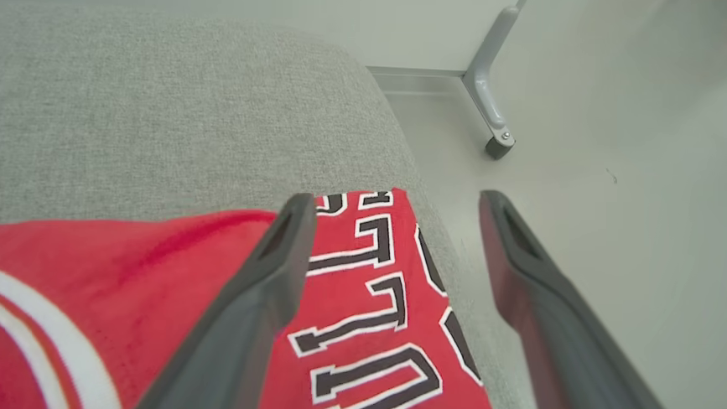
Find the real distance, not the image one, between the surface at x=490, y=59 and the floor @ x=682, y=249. The Euclidean distance from the surface at x=490, y=59 to the floor @ x=682, y=249 measures 59.6 centimetres.
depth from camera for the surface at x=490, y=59 The surface at x=490, y=59 sits 83.2 centimetres from the camera.
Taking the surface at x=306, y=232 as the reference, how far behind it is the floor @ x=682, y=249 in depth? The floor @ x=682, y=249 is farther from the camera than the surface at x=306, y=232 by 77.6 centimetres.
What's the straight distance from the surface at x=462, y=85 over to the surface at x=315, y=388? The estimated distance from the surface at x=315, y=388 to the surface at x=462, y=85 is 86.8 centimetres.
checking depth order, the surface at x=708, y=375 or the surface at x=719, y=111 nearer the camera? Between the surface at x=708, y=375 and the surface at x=719, y=111, the lens is nearest to the surface at x=708, y=375.
